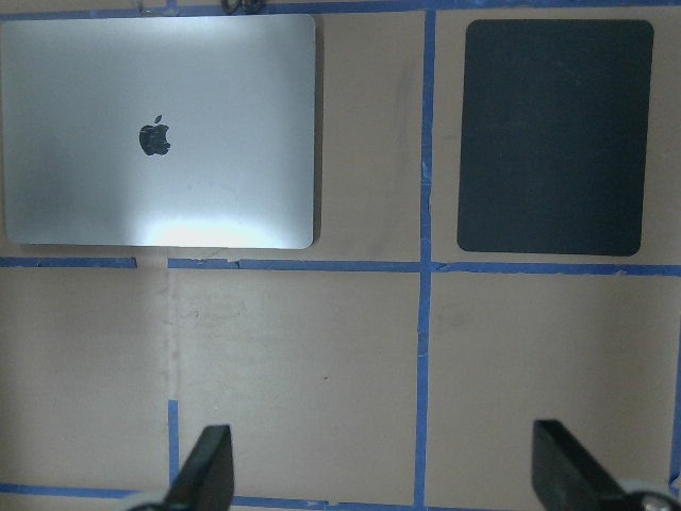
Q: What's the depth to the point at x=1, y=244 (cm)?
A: about 49.8 centimeters
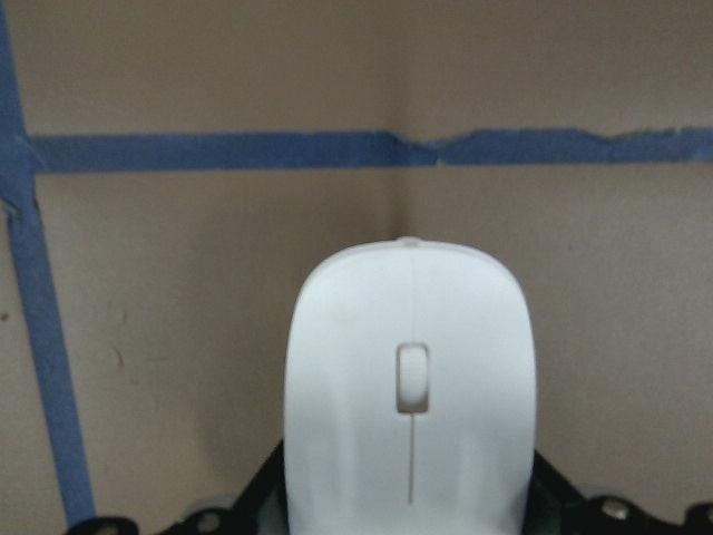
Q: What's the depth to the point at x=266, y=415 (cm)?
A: about 16.7 centimeters
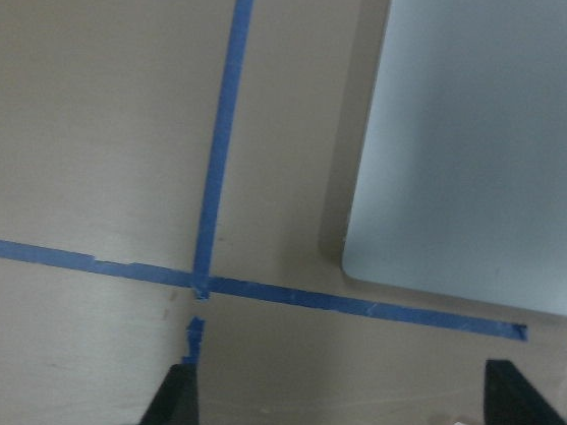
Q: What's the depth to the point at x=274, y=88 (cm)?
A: about 27.8 centimeters
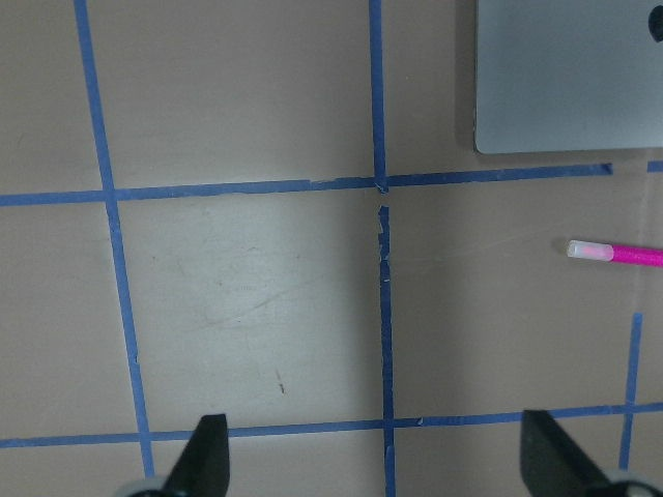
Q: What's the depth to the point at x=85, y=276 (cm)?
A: about 44.0 centimeters
